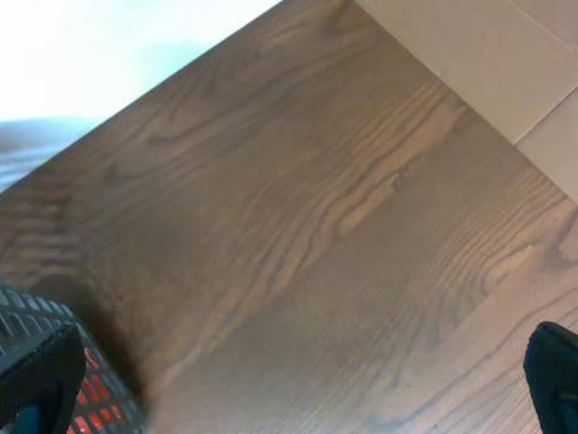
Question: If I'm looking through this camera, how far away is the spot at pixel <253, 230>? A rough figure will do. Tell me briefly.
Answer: Along the camera's viewing axis, the spot at pixel <253, 230> is 0.53 metres out.

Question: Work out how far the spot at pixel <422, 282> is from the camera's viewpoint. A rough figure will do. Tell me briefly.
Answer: The depth of the spot at pixel <422, 282> is 0.49 metres.

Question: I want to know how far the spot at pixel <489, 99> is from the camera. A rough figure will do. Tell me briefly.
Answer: From the viewpoint of this photo, the spot at pixel <489, 99> is 0.52 metres away.

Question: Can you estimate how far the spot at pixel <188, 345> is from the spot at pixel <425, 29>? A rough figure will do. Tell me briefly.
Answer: From the spot at pixel <425, 29> to the spot at pixel <188, 345> it is 0.53 metres.

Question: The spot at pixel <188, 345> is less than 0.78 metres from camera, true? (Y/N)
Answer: Y

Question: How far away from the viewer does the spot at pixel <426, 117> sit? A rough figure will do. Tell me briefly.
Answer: The spot at pixel <426, 117> sits 0.55 metres from the camera.

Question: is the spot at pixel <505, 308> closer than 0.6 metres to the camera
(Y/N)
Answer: Y

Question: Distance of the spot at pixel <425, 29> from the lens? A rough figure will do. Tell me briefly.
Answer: In this image, the depth of the spot at pixel <425, 29> is roughly 0.53 metres.

